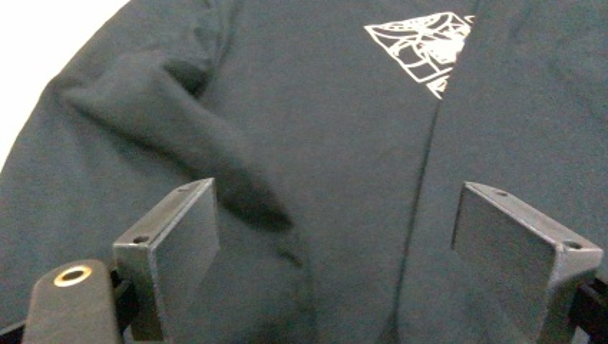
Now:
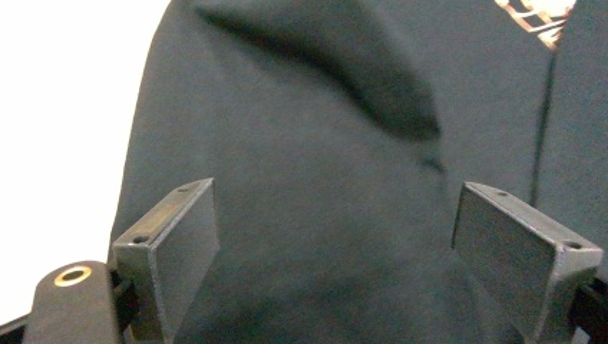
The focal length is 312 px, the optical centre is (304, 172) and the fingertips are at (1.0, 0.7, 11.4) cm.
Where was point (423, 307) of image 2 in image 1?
out of view
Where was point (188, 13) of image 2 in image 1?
[60, 104]
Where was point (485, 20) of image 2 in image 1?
[371, 75]
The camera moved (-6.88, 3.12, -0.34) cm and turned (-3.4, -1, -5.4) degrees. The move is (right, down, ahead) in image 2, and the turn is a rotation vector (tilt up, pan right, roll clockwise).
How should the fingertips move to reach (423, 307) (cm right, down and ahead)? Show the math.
In image 1: out of view, so can't triangulate
Estimated depth ≈ 11.9 cm
Right of the camera = (x − centre x) × depth / focal length = (423 − 304) × 11.9 / 312 = 4.5 cm
Down from the camera = (y − centre y) × depth / focal length = (307 − 172) × 11.9 / 312 = 5.1 cm
From the fingertips = (right, down, depth) − fingertips = (4.5, 5.1, 11.9) − (1.0, 0.7, 11.4) = (3.5, 4.4, 0.5) cm
Is that point where the fingertips would close? no
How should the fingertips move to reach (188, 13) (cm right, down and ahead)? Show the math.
In image 1: (60, 104)
Lens distortion: small
Without the rotation = (60, 104) rotated by (3.4, 1, 5.4) degrees = (73, 63)
Disparity in x = 73 − 188 = -115 px
Pixels from centre = 73 − 304 = -231 px
Depth = (focal length × move right − pixels from centre × move ahead) / disparity = (312 × (-6.88) − (-231) × (-0.34)) / (-115) = (-2146.56 − 78.54) / (-115) = -2225.1 / (-115) = 19.3 cm
Right of the camera = (x − centre x) × depth / focal length = (188 − 304) × 19.3 / 312 = -7.2 cm
Down from the camera = (y − centre y) × depth / focal length = (13 − 172) × 19.3 / 312 = -9.8 cm
From the fingertips = (right, down, depth) − fingertips = (-7.2, -9.8, 19.3) − (1.0, 0.7, 11.4) = (-8.2, -10.5, 7.9) cm
Is that point where the fingertips would close? no
